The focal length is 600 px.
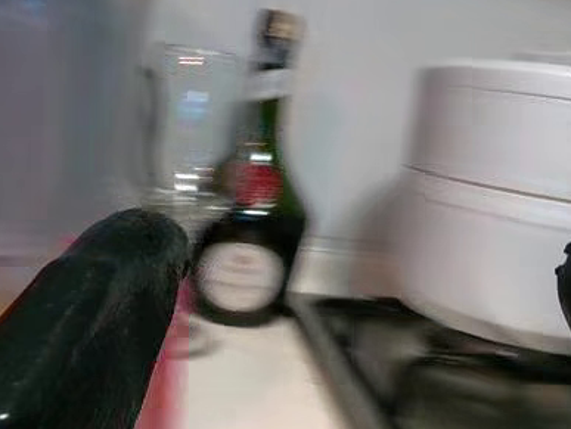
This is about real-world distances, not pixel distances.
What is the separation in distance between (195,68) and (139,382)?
15.16 inches

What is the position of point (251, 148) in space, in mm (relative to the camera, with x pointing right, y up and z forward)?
(-27, 53, 471)

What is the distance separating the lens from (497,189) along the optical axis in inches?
13.75

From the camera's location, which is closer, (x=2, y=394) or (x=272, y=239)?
(x=2, y=394)

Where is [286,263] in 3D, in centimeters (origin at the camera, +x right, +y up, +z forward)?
(0.2, -3.8, 47.4)

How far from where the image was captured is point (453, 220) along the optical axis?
14.60 inches

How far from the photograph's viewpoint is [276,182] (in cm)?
46.8

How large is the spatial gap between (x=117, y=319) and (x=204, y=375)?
33.1cm

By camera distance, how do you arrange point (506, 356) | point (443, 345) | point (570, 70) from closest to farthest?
point (570, 70), point (506, 356), point (443, 345)

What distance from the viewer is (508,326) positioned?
355 millimetres

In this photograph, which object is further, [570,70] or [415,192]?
[415,192]

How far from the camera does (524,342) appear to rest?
0.354 meters

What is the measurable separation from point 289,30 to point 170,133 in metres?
0.126

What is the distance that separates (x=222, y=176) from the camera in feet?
1.487

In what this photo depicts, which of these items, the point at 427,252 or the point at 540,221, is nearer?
the point at 540,221

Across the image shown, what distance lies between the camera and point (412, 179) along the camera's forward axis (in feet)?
1.361

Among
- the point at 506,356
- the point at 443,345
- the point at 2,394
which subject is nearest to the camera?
the point at 2,394

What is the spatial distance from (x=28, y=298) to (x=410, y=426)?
30.1 centimetres

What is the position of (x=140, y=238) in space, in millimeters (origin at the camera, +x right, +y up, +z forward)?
(-20, -3, 85)

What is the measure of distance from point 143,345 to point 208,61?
0.387 meters

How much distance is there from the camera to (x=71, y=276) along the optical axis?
0.072m

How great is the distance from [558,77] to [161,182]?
0.276 metres

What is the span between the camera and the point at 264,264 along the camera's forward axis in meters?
0.460
